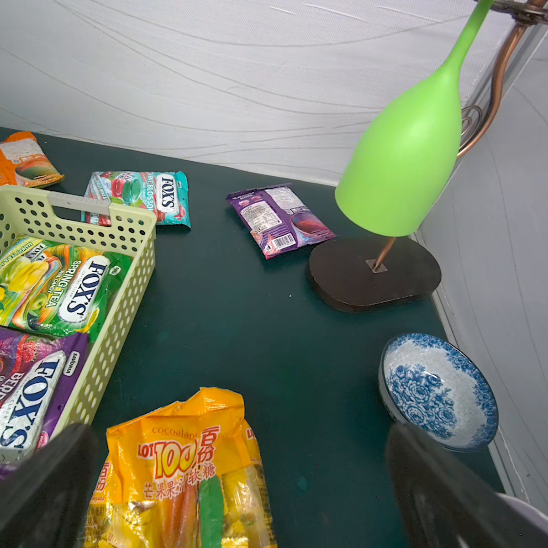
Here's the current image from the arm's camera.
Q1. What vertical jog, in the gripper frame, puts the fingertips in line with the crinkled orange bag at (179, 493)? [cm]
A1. Shift 16.6 centimeters down.

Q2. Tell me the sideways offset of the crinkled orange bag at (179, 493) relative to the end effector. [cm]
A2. My estimate is 4.5 centimeters left.

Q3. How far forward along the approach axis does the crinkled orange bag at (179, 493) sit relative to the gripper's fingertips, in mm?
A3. Something like 78 millimeters.

